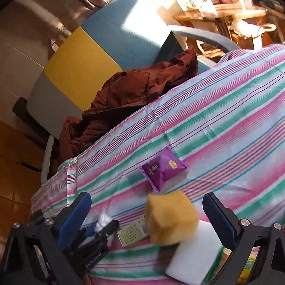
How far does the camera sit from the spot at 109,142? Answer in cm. Its depth is about 34.5 cm.
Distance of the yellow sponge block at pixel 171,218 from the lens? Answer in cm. 12.4 cm, roughly.
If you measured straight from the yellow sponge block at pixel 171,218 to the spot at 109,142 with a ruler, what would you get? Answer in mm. ~262 mm
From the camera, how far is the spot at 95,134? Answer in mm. About 466 mm.
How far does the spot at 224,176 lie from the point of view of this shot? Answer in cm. It's about 16.5 cm away.
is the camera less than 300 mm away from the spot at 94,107 No
